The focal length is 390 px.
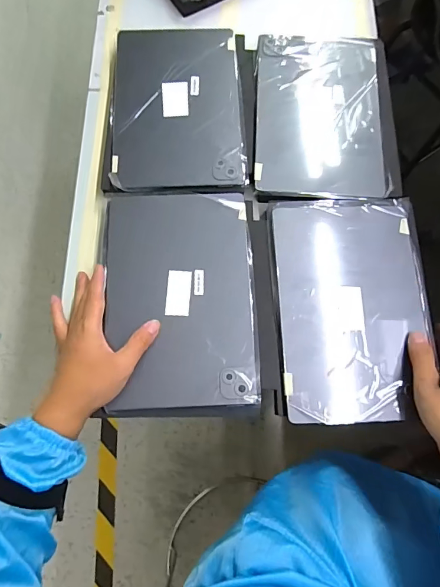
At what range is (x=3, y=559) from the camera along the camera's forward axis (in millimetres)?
316

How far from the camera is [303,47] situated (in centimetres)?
55.1

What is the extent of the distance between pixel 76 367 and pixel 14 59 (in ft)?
4.187

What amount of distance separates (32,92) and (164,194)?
3.312ft

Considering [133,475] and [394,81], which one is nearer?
[133,475]

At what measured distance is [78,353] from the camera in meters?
0.391

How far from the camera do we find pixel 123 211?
0.473m

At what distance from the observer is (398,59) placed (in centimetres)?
120.4

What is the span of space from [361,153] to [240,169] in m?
0.162

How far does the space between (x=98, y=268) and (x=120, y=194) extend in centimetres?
10.2

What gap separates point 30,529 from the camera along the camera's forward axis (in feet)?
1.125

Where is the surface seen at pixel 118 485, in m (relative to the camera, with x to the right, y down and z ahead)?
(-0.250, 0.475, 0.959)

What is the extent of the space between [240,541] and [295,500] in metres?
0.089

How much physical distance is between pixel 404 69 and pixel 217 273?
118.0 cm

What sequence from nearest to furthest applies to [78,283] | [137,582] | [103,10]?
[78,283], [103,10], [137,582]

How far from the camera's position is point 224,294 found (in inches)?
17.67

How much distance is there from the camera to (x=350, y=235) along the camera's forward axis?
1.582 ft

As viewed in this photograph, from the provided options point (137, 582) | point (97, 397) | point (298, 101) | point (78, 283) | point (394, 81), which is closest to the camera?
point (97, 397)

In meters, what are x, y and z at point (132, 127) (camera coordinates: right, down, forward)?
(-0.113, -0.215, 0.501)

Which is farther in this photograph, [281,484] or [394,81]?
[394,81]

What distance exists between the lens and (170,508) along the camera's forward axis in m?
0.948

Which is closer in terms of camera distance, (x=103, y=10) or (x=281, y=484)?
(x=281, y=484)

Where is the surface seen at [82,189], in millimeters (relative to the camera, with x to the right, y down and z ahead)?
(-181, -136, 511)
